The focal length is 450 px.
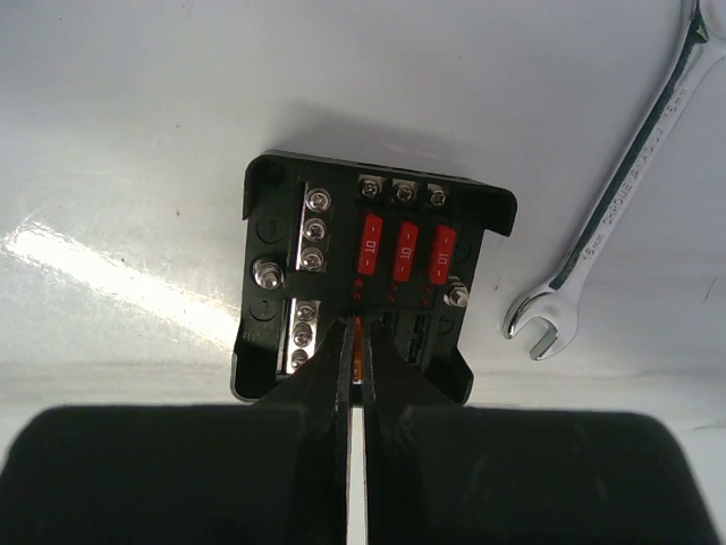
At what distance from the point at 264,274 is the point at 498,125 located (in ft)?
0.342

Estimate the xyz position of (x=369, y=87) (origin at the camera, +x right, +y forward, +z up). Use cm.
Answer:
(0.1, 15.9, 6.7)

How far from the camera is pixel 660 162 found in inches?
7.30

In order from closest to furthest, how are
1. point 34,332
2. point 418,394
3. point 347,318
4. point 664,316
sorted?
point 418,394 → point 347,318 → point 34,332 → point 664,316

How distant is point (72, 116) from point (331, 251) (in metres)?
0.098

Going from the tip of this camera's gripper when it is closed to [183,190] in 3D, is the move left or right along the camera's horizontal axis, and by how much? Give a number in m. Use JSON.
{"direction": "left", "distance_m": 0.061}

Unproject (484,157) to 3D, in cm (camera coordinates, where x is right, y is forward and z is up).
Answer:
(4.6, 17.4, 4.6)

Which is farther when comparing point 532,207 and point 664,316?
point 664,316

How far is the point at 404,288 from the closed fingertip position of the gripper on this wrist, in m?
0.025

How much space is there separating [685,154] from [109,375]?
10.09 inches

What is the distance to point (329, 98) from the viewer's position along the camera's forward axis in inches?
6.23

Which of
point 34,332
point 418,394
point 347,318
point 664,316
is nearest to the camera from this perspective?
point 418,394

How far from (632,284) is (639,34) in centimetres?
10.4

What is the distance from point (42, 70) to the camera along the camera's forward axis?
0.143 metres

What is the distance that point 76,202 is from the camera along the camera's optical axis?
157 mm

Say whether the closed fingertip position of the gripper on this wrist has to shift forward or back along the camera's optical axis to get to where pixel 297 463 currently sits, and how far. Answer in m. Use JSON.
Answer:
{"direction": "back", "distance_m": 0.108}

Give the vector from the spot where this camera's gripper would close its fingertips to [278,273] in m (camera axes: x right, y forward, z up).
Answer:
(-0.024, 0.001, 0.019)

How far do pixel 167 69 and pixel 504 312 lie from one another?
0.162 m

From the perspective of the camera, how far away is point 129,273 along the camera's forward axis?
16.8 cm

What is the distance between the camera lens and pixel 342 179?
14.2cm

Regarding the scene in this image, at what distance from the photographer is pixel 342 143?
164mm

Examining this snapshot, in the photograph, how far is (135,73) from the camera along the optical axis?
147mm

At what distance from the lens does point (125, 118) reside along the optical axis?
151 mm

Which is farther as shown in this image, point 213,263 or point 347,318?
point 213,263

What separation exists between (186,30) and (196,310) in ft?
0.328

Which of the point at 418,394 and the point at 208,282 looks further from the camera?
the point at 208,282

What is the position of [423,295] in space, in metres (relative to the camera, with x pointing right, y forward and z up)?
(0.021, 0.160, -0.007)
